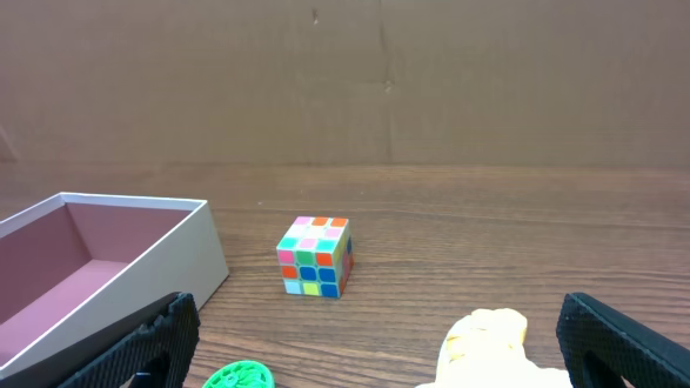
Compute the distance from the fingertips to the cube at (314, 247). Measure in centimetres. 26.2
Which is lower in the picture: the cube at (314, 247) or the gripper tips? the gripper tips
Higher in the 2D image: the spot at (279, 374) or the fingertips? the fingertips
